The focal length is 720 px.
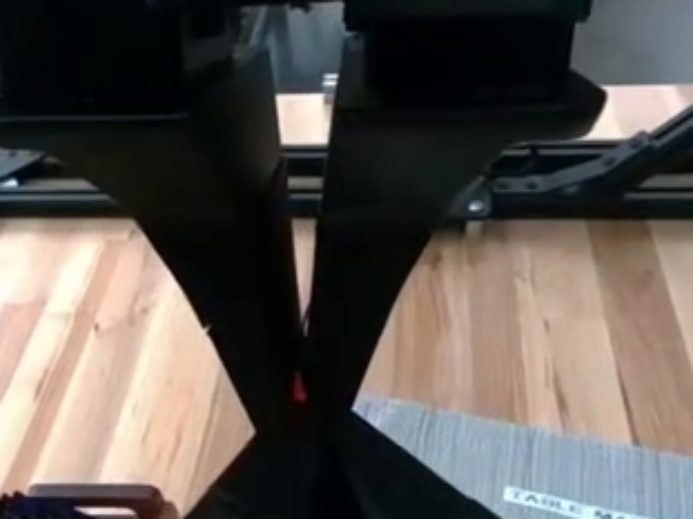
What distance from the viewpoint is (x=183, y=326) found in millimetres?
515

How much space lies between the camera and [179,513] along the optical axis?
405 millimetres

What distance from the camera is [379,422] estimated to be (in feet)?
1.471

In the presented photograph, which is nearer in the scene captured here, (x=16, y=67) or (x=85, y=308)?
(x=16, y=67)

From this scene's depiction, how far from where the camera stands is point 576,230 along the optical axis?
0.571 metres

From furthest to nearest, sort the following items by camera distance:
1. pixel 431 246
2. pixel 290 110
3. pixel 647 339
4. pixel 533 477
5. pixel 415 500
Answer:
pixel 290 110 → pixel 431 246 → pixel 647 339 → pixel 533 477 → pixel 415 500

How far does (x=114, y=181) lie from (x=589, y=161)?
0.526 m

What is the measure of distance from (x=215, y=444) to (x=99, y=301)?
16.8 centimetres

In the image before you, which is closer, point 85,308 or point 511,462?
point 511,462

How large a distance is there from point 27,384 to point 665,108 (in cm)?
55.8

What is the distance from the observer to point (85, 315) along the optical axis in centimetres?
52.8

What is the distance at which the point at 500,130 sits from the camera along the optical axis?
3.40 inches

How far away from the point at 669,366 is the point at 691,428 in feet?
0.155

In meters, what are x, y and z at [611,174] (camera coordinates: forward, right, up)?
(0.558, 0.190, 0.060)

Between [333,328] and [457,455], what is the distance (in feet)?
1.126

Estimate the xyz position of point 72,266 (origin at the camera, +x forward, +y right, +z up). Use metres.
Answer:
(0.570, -0.225, -0.005)

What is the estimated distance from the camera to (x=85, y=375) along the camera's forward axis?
484 mm

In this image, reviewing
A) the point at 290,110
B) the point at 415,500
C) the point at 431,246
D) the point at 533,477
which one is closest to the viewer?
the point at 415,500

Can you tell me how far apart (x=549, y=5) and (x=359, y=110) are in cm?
2.6

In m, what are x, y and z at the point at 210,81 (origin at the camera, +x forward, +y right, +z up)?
(0.096, -0.018, 0.024)

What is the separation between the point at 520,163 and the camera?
0.598m

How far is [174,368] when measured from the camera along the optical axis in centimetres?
48.7

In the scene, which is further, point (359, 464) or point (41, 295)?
point (41, 295)
